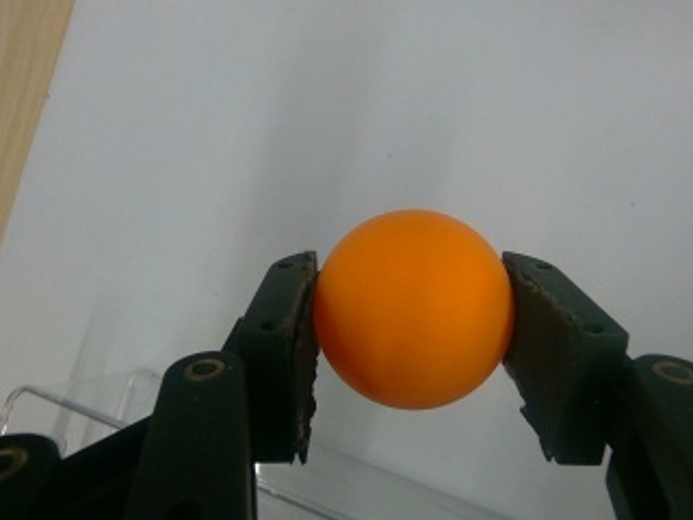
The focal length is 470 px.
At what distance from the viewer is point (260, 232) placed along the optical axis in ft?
0.918

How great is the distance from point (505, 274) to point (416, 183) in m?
0.178

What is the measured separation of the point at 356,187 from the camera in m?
0.267

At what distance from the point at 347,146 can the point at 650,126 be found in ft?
0.520

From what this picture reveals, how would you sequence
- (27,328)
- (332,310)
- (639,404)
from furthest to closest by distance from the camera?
(27,328) → (332,310) → (639,404)

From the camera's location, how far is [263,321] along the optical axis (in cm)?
7.2

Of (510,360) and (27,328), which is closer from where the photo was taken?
(510,360)

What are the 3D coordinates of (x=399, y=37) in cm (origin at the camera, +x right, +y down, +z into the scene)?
(3.1, -12.8, 26.9)

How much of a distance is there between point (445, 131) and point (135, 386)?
237mm

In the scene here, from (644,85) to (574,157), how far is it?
0.050m

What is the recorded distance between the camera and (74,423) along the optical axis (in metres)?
0.300

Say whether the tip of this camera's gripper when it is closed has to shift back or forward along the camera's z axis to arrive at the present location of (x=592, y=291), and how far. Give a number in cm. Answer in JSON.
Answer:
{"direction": "forward", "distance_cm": 11.6}

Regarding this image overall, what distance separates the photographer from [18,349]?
0.320 m

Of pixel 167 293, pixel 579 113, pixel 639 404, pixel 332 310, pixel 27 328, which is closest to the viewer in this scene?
pixel 639 404

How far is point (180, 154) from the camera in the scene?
29.9cm

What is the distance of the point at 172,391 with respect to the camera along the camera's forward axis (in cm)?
6.2

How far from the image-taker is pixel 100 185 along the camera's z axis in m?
0.313

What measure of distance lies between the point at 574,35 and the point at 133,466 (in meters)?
0.277

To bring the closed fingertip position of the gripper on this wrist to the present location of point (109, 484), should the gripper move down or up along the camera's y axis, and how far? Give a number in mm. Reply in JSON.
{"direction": "down", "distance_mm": 20}

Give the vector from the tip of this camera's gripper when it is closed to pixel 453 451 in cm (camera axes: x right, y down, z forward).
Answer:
(4.1, 9.2, 12.8)

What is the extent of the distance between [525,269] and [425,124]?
19.0 cm

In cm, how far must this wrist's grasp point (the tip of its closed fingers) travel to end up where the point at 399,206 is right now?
15.2

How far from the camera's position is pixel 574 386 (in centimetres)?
6.5

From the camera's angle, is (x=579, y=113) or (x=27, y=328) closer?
(x=579, y=113)

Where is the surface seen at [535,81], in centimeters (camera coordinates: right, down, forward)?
(10.2, -9.6, 24.6)

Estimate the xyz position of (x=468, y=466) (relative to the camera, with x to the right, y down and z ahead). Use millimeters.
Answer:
(63, 106, 238)
